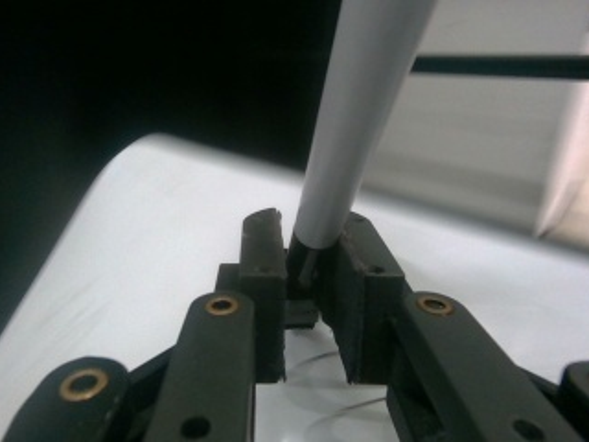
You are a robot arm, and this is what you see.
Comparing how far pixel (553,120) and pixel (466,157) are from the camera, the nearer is pixel (553,120).
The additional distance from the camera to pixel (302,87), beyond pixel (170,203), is 1.1 m.
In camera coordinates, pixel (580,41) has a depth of 1.1 m.
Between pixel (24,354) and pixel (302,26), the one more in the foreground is pixel (24,354).
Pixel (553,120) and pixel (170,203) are 1.4 m apart.
